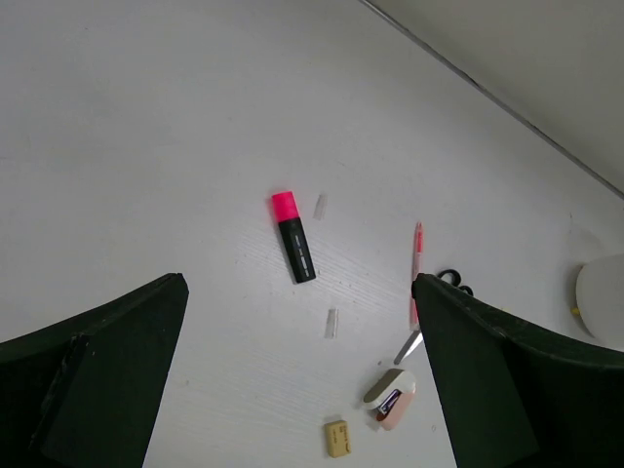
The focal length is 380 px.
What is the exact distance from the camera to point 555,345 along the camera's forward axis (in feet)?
0.25

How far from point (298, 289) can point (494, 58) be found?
50.4 centimetres

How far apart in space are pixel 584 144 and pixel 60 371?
867mm

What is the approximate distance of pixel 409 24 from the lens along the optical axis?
2.008 ft

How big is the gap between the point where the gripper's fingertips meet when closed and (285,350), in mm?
282

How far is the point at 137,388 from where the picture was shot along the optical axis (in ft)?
0.36

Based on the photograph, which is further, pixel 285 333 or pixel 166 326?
pixel 285 333

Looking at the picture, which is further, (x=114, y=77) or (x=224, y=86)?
(x=224, y=86)

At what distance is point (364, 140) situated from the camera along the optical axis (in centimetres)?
51.8

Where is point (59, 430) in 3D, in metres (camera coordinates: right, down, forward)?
(-0.052, 0.039, 0.076)

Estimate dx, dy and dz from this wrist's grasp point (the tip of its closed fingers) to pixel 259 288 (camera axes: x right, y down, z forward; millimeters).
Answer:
(-54, 37, 265)

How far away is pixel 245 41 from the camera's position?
0.48 metres

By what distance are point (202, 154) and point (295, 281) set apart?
0.574 ft

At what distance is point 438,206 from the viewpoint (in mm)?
546

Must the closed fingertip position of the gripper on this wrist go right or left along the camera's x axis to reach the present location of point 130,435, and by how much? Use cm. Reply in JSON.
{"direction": "left", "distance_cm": 4.5}

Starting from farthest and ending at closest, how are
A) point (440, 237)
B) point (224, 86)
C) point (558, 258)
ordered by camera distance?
1. point (558, 258)
2. point (440, 237)
3. point (224, 86)

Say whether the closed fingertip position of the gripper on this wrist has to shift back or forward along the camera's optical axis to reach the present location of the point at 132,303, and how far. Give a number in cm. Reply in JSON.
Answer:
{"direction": "back", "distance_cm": 4.0}

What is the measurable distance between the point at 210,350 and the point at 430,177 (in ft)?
1.24

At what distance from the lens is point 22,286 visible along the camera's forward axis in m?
0.33

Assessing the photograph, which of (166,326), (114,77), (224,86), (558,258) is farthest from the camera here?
(558,258)

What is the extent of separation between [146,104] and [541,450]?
1.460 feet

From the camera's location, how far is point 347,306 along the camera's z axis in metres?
0.45

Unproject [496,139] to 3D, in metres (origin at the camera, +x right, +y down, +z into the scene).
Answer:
(0.304, -0.166, 0.634)

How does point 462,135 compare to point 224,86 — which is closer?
point 224,86

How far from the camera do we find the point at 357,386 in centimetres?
43.5

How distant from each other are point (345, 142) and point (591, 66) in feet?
1.34

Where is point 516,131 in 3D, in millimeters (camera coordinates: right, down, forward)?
(352, -189, 661)
